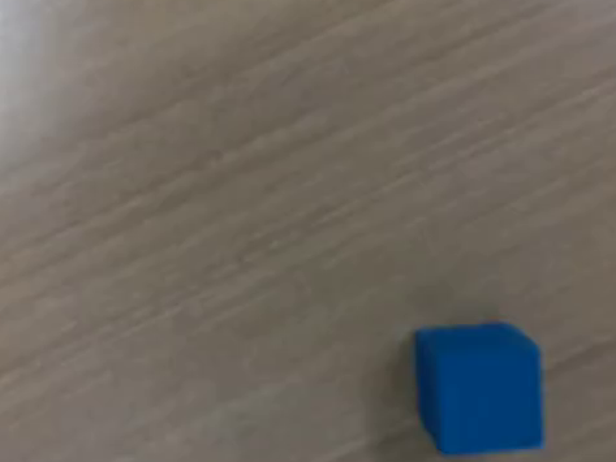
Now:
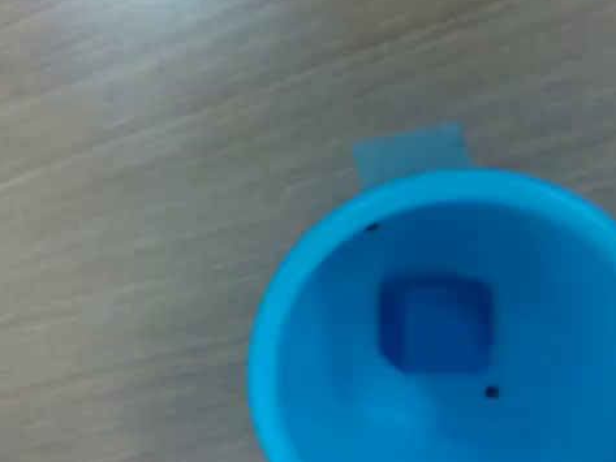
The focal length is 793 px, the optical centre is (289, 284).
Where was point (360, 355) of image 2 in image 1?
out of view
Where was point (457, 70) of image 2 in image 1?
out of view
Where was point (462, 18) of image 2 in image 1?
out of view
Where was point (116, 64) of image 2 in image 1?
out of view
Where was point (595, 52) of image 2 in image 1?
[75, 435]
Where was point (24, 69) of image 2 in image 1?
out of view
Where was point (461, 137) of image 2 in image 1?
out of view
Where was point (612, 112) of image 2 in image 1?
out of view
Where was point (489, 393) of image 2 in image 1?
out of view
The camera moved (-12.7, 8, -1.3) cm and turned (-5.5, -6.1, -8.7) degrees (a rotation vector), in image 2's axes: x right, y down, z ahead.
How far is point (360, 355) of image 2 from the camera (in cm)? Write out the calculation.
Match in image 1: out of view, so can't triangulate
Depth by eye ≈ 25.7 cm
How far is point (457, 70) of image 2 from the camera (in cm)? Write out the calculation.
Match in image 1: out of view, so can't triangulate
Depth by eye ≈ 23.9 cm
